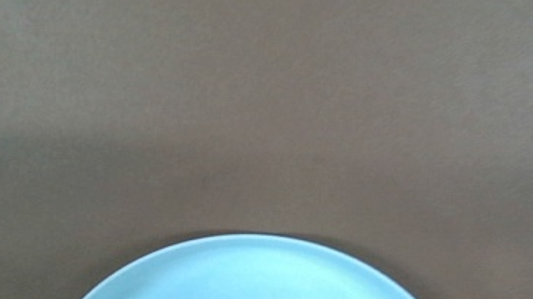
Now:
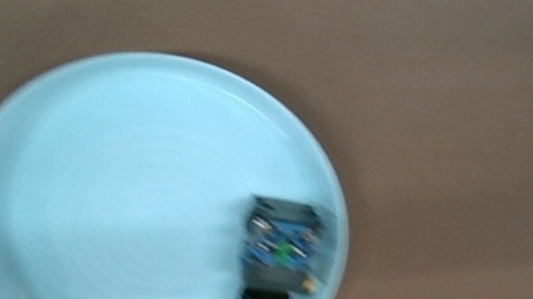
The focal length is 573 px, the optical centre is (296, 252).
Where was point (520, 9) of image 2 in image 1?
out of view
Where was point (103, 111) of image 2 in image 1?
[215, 288]
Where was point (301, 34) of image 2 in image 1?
[447, 231]
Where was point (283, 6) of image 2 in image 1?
[432, 200]
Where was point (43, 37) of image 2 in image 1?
[167, 204]
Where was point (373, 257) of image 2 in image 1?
out of view
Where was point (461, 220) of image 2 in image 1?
out of view
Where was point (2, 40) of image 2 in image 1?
[123, 203]
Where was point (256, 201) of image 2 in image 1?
out of view
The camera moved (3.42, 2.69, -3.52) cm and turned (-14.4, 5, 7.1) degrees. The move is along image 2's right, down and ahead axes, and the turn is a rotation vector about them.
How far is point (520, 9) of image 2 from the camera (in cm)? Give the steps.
In image 1: out of view, so can't triangulate
Estimated depth ≈ 26.7 cm
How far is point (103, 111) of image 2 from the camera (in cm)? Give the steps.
In image 1: (215, 288)
Lens distortion: small
Corrected for the turn = (215, 288) rotated by (14.4, -5, -7.1) degrees = (158, 156)
Shift in x = 158 - 103 = 55 px
Pixels from centre = 158 - 296 = -138 px
Depth = (focal length * move right - pixels from centre * move ahead) / shift = (573 * 3.42 - (-138) * (-3.52)) / 55 = (1959.66 - 485.76) / 55 = 1473.9 / 55 = 26.8 cm
